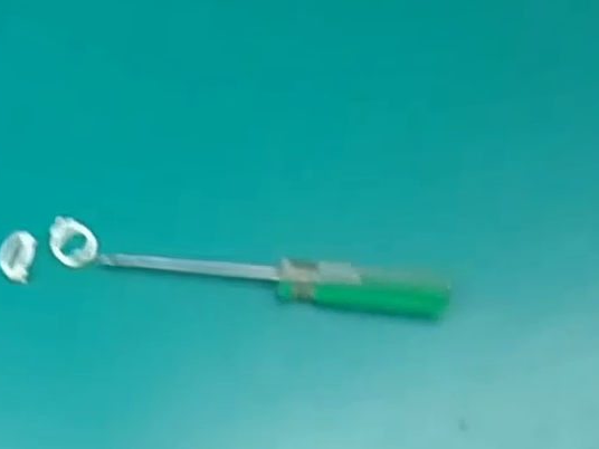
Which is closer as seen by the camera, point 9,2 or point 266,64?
point 9,2

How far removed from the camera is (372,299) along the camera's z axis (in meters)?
0.275

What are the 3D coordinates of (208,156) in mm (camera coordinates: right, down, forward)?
(-49, -36, 435)

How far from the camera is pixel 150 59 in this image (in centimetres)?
43.0

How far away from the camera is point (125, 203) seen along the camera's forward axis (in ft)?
1.379

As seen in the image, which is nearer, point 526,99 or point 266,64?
point 526,99

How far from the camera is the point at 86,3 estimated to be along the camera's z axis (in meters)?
0.417

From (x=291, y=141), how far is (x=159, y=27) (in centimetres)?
9.3

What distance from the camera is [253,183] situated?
435 mm

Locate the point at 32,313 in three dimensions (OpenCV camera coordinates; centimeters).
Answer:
(-13.0, 4.3, 39.0)

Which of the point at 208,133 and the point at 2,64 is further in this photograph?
the point at 208,133

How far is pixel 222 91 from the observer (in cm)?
43.9

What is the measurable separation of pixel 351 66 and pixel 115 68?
0.409 feet

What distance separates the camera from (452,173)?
1.372 ft

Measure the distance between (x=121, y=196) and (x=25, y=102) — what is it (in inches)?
2.63

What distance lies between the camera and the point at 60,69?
0.412 metres

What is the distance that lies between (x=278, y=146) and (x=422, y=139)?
76 millimetres

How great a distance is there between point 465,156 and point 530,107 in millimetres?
40

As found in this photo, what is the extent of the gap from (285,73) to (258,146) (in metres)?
0.043

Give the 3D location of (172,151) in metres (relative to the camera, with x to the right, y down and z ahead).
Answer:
(-0.068, -0.039, 0.431)

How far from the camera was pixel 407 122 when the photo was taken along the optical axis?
1.396 ft
